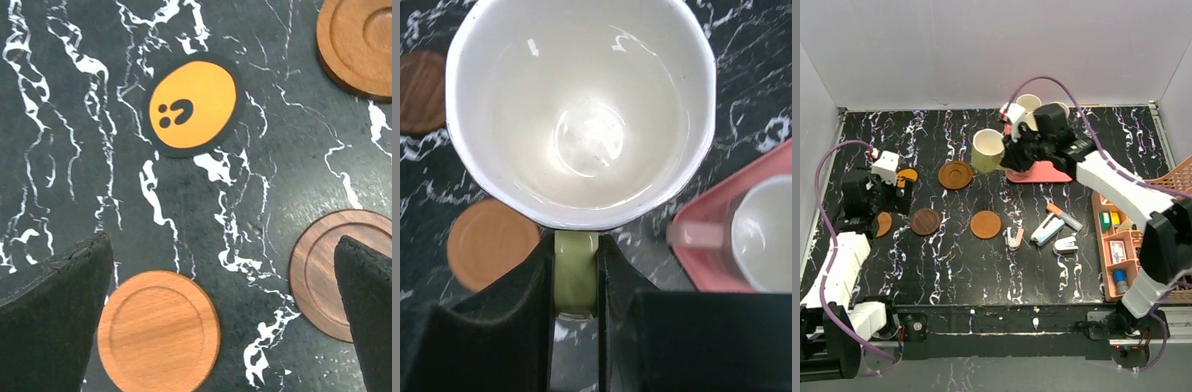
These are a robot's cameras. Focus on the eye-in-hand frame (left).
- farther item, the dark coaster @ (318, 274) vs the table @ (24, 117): The table.
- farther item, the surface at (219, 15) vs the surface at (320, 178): The surface at (219, 15).
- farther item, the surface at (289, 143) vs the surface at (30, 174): The surface at (30, 174).
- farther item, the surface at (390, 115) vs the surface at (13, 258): The surface at (13, 258).
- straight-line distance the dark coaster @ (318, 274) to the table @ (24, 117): 27 cm.
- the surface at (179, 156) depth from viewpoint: 29 cm.
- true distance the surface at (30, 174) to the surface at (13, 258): 7 cm.
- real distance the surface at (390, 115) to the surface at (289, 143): 8 cm.
